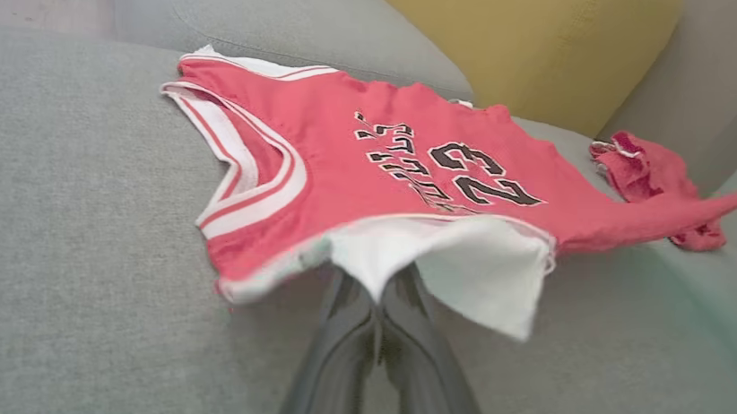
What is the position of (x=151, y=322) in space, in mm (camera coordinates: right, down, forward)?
(-91, 48, 181)

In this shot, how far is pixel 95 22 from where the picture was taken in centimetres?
118.8

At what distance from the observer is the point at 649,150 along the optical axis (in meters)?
0.52

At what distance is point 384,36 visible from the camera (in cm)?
75.2

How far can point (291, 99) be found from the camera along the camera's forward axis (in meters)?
0.36

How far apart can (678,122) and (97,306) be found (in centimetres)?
102.1

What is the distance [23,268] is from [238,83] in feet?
0.70

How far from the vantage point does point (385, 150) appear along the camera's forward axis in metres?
0.35

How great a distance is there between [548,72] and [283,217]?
27.60 inches

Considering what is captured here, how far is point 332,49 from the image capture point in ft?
2.11

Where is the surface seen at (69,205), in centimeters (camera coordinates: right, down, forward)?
(-14.3, -0.1, 20.8)

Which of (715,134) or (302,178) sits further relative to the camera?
(715,134)

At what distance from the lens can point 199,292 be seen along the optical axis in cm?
20.0

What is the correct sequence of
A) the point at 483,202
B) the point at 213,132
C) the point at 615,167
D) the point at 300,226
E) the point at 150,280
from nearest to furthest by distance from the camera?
the point at 150,280
the point at 300,226
the point at 213,132
the point at 483,202
the point at 615,167

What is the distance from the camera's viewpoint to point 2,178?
0.21m

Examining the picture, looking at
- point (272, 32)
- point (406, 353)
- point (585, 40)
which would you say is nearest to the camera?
point (406, 353)

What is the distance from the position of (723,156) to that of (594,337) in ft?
2.79

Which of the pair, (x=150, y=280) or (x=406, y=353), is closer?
(x=406, y=353)

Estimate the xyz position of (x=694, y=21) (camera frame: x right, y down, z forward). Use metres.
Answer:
(0.635, -0.364, 0.830)

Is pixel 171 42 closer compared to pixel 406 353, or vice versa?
pixel 406 353

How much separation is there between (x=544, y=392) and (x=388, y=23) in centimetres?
74.3

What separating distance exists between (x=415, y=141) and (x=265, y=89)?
0.439 ft

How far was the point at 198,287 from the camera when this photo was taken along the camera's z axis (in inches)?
7.93
